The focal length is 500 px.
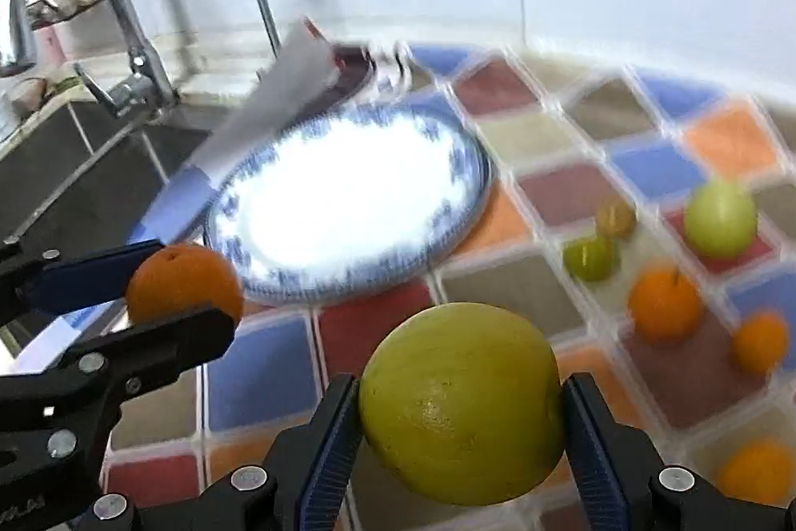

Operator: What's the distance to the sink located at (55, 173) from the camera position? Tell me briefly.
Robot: The depth is 0.540 metres.
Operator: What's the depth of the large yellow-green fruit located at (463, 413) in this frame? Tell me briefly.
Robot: It's roughly 0.093 metres from the lens.
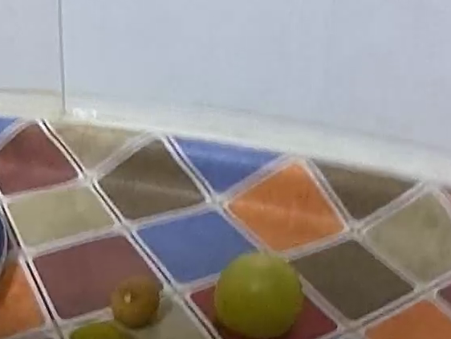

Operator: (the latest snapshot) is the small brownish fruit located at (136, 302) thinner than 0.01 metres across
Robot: no
